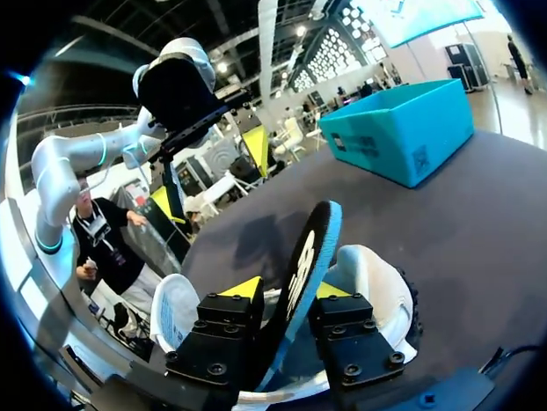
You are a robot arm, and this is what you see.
Could you estimate how far the spot at [251, 175] is from the camera (metres)? Number only. -> 2.64
If you stretched a string from the spot at [352, 177] straight to the spot at [255, 172], how long would it be (metres)? Number only. -> 2.30
Between the spot at [352, 177] and the spot at [312, 55], which is at greater depth? -> spot at [312, 55]
How far does the camera sit from the spot at [134, 182] (metres)? Number only. -> 2.38
How far are the spot at [277, 187] and the spot at [134, 182] from each other (metres)? Number only. -> 2.87
What's the distance to the spot at [255, 172] from the camera position (metres)? Number only. -> 2.64
Is it the spot at [277, 187] or the spot at [396, 337] that's closer to the camera? -> spot at [396, 337]
